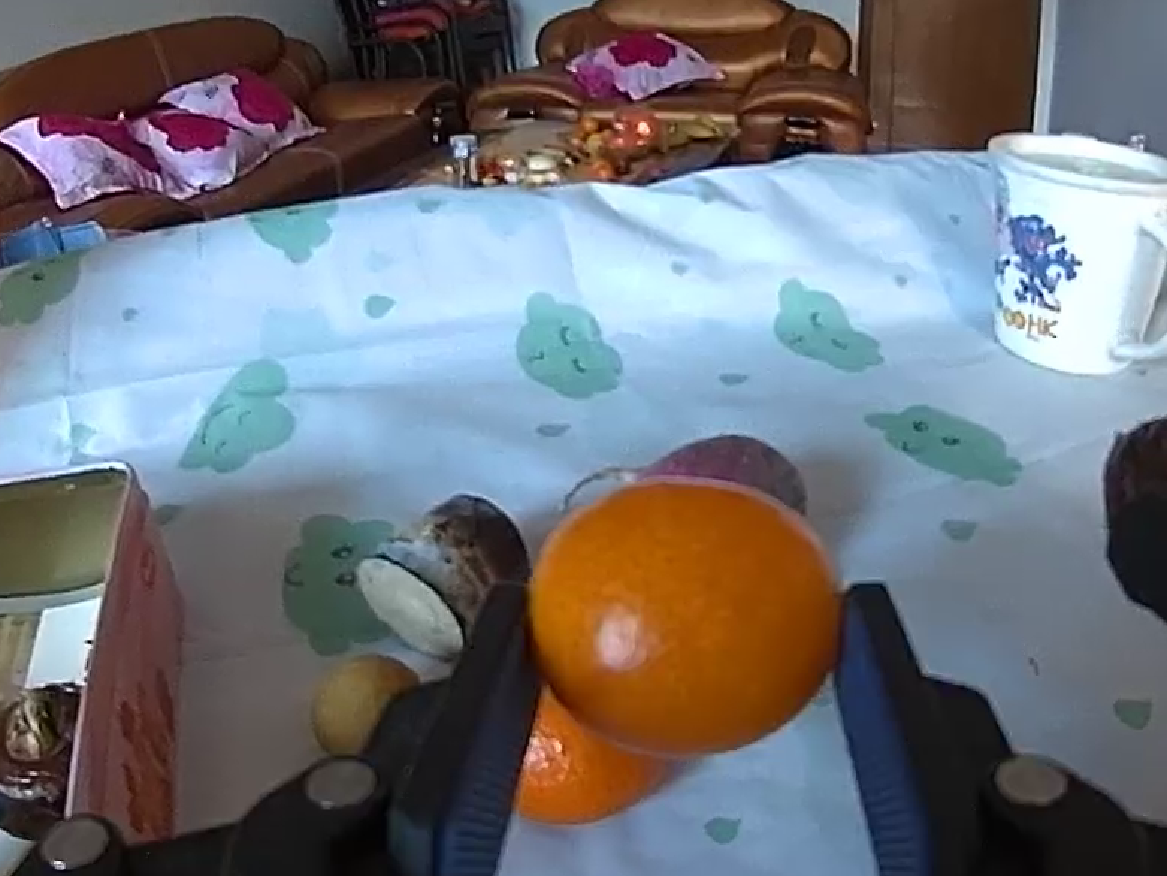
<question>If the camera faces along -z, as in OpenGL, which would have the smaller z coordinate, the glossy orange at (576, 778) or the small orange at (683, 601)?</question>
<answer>the glossy orange</answer>
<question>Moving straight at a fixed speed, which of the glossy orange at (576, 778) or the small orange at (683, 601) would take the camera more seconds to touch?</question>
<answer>the glossy orange</answer>
